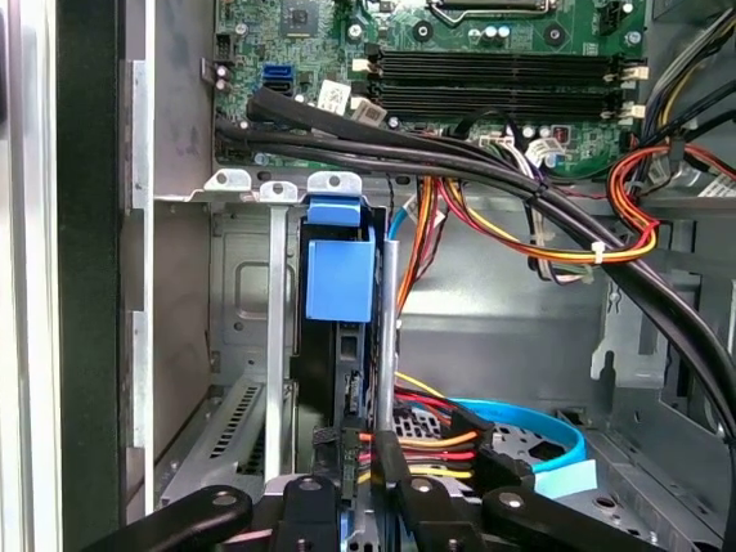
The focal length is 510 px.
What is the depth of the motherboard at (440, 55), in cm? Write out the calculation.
True size ≈ 24.2 cm
Endpoints: (215, 55), (641, 55)
Apparent size = 641 - 215 = 426 px
Depth = focal length * true size / apparent size = 510 * 24.2 / 426 = 29.0 cm
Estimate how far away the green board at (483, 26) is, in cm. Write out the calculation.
True size ≈ 24.5 cm
Endpoints: (216, 26), (644, 26)
Apparent size = 644 - 216 = 428 px
Depth = focal length * true size / apparent size = 510 * 24.5 / 428 = 29.2 cm
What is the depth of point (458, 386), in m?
0.324
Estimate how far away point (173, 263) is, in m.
0.249
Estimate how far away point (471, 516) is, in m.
0.102
